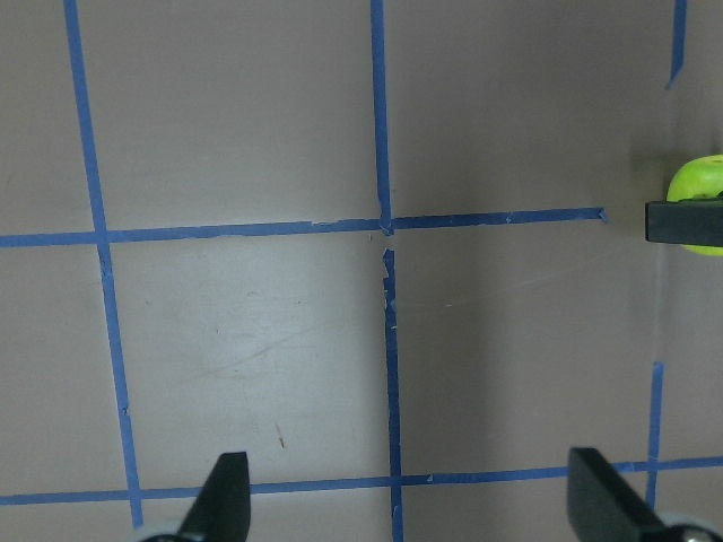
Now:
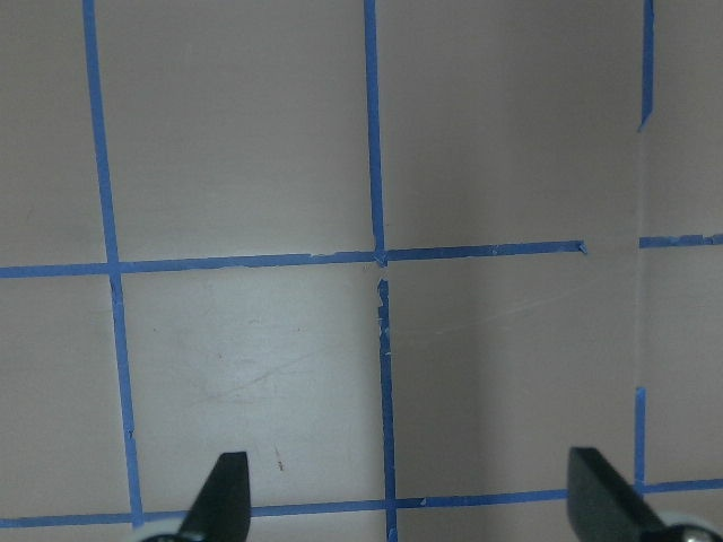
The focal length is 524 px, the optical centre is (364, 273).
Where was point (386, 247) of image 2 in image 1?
[393, 215]
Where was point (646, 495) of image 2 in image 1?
[660, 473]
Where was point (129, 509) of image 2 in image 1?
[126, 487]
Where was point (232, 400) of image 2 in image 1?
[230, 375]
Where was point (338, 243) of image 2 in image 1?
[341, 210]
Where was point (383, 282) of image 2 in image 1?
[389, 252]
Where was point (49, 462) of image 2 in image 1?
[41, 439]
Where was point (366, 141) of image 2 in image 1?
[371, 99]
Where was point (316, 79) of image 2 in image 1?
[317, 29]
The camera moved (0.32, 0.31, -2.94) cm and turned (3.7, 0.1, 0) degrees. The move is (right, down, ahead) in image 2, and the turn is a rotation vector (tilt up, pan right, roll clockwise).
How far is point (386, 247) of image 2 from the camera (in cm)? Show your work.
In image 1: (393, 215)
Lens distortion: small
Corrected for the turn = (393, 215) rotated by (-3.7, -0.1, 0) degrees = (392, 249)
Shift in x = 392 - 386 = 6 px, too small to triangulate
Estimated depth ≈ 47.6 cm
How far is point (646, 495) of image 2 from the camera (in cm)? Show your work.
In image 1: (660, 473)
Lens distortion: small
Corrected for the turn = (660, 473) rotated by (-3.7, -0.1, 0) degrees = (667, 513)
Shift in x = 667 - 646 = 21 px
Pixels from centre = 667 - 364 = 303 px
Depth = (focal length × move right - pixels from centre × move ahead) / shift = (524 × 0.32 - 303 × (-2.94)) / 21 = (167.68 - (-890.82)) / 21 = 1058.5 / 21 = 50.4 cm
